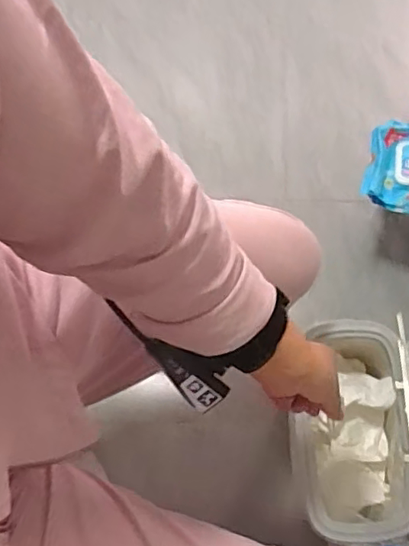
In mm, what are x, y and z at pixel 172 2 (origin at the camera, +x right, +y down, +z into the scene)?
(-59, -553, 1235)

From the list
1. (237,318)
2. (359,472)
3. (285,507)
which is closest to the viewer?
(237,318)

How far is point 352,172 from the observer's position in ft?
3.416

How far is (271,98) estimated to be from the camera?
1.111m

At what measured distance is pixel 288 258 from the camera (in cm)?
60.6

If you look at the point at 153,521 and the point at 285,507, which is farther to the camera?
the point at 285,507

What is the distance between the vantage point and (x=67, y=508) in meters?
0.416

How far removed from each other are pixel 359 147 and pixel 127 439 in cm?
65.5

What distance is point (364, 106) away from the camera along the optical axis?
1109 millimetres

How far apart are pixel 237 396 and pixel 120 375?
40.9 centimetres

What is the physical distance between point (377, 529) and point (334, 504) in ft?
0.244

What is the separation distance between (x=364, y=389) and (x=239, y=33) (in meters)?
0.812

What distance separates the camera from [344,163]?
3.451ft

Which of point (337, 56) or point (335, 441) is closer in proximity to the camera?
point (335, 441)

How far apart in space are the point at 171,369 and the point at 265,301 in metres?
0.087

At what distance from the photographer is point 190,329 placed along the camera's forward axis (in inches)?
15.72

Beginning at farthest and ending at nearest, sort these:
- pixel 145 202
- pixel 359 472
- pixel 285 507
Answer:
pixel 285 507, pixel 359 472, pixel 145 202

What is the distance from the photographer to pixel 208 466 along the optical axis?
884 mm

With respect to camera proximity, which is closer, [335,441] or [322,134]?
[335,441]

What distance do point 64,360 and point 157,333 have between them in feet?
0.256

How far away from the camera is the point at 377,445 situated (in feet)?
2.410

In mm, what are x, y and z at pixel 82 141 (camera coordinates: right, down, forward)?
(-52, -57, 265)

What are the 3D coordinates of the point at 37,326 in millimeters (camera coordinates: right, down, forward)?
(-116, 39, 432)
